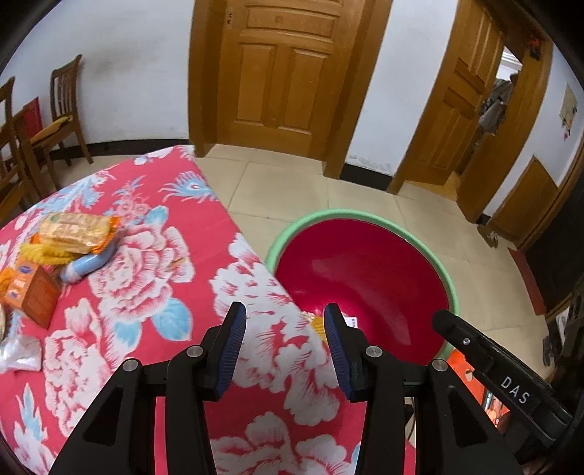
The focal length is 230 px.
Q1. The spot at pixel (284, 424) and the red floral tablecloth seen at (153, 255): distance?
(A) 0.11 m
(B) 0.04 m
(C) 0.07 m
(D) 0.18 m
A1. (D)

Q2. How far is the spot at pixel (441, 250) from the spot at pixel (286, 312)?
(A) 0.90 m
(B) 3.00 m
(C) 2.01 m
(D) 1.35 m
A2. (D)

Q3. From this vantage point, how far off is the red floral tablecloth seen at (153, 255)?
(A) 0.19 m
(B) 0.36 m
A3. (A)

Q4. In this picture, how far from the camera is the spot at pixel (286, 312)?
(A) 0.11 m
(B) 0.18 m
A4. (B)

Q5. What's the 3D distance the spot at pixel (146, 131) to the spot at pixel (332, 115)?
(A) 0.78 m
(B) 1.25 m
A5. (B)

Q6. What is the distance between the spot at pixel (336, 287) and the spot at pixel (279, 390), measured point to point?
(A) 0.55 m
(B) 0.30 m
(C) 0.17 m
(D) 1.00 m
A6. (B)

